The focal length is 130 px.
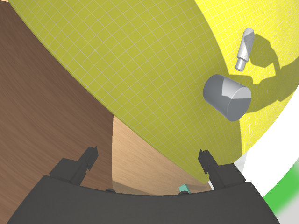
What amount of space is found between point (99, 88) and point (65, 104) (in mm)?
592

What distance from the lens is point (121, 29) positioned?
7.9 cm

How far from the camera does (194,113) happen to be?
5.33 inches

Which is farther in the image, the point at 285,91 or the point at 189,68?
the point at 285,91

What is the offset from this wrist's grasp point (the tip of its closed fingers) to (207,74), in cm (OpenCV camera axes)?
(6.0, -7.3, 1.5)

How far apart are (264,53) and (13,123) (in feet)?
2.06

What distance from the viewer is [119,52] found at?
0.291 ft

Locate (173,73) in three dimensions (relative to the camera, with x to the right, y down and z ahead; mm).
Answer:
(21, -34, 107)

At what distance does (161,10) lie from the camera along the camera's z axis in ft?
0.25

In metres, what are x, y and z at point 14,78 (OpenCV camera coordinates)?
(-0.559, -0.136, 0.284)

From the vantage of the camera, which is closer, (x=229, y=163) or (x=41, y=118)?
(x=229, y=163)

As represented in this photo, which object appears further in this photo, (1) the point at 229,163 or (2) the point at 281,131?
(2) the point at 281,131

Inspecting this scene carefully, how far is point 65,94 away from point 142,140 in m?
0.95

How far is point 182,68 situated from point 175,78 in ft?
0.04

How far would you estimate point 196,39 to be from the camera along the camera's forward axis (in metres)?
0.09

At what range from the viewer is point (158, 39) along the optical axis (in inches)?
3.51

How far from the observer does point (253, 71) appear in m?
0.12

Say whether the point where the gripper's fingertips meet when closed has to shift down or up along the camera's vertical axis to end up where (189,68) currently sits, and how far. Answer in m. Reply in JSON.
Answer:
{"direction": "up", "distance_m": 0.076}

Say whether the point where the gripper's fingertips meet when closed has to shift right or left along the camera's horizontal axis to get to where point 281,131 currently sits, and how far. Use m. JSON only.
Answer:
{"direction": "right", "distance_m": 0.599}

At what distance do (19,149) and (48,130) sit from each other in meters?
0.16

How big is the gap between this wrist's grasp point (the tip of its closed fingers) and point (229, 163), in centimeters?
25.5

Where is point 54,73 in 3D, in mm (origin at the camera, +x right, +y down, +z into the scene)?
(-575, -236, 579)

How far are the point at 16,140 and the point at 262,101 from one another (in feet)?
2.03

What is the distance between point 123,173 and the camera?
1612 millimetres

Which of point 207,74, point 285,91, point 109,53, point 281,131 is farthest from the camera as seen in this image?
point 281,131

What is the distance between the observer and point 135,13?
0.07m

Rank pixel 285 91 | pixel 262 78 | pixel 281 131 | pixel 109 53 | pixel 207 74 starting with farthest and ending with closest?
1. pixel 281 131
2. pixel 285 91
3. pixel 262 78
4. pixel 207 74
5. pixel 109 53
